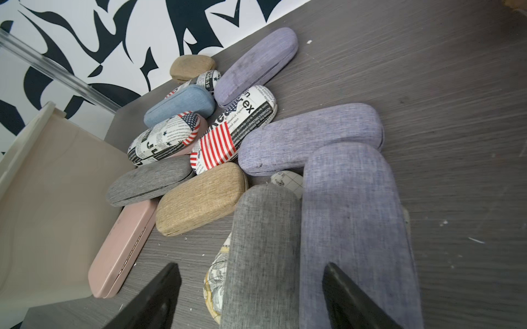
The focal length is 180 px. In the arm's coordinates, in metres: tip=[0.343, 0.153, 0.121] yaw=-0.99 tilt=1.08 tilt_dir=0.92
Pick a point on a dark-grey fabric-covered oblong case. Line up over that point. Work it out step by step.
Dark-grey fabric-covered oblong case: pixel (263, 250)
Spot straight below the gripper: (292, 273)
Offset right in the image ≈ -0.017 m
Offset up in the image ≈ 0.014 m
Image right, in the arm's axes = (cos(yaw), sin(yaw)) = (cos(-0.99), sin(-0.99)) = (0.549, -0.836)
Image up, in the arm's axes = (-sin(yaw), cos(yaw)) = (0.836, 0.549)
Move = offset right × image right + offset up × image up = -0.017 × (0.549, -0.836) + 0.014 × (0.836, 0.549) = (0.002, 0.022) m
New position = tip + move = (0.343, 0.153) + (0.002, 0.022) = (0.345, 0.175) m
Distance to move = √(0.002² + 0.022²) = 0.022 m
Lined up to begin with (within 0.02 m)? 0.022 ≥ 0.02, so no
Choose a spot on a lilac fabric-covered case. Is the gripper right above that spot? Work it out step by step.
Lilac fabric-covered case: pixel (356, 227)
Spot straight below the gripper: (292, 273)
Offset right in the image ≈ 0.048 m
Offset up in the image ≈ 0.024 m
Image right, in the arm's axes = (cos(yaw), sin(yaw)) = (cos(-0.99), sin(-0.99)) = (0.549, -0.836)
Image up, in the arm's axes = (-sin(yaw), cos(yaw)) = (0.836, 0.549)
Move = offset right × image right + offset up × image up = 0.048 × (0.549, -0.836) + 0.024 × (0.836, 0.549) = (0.046, -0.027) m
New position = tip + move = (0.343, 0.153) + (0.046, -0.027) = (0.389, 0.126) m
Distance to move = √(0.046² + (-0.027)²) = 0.053 m
Lined up (within 0.02 m)? 0.053 ≥ 0.02, so no
